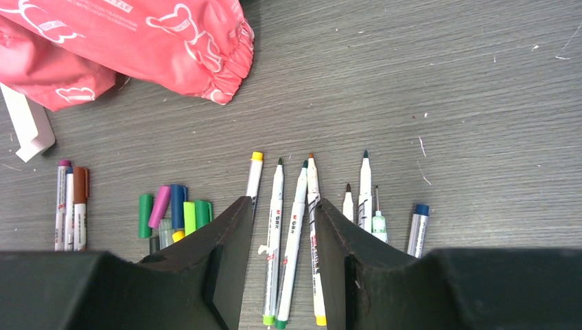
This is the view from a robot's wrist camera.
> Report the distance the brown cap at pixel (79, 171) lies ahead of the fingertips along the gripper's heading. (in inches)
It's 4.7 inches.
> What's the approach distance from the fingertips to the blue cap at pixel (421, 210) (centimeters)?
Something like 3.1 centimeters.
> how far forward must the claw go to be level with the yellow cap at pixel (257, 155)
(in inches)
Roughly 3.6 inches ahead of the tips.
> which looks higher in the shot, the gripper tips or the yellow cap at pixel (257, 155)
The yellow cap at pixel (257, 155) is higher in the shot.
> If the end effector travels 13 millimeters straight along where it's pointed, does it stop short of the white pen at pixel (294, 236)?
Yep
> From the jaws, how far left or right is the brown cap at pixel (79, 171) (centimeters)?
Just about 22.0 centimeters left.
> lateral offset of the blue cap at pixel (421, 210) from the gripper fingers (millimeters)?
It comes to 99 millimeters right.
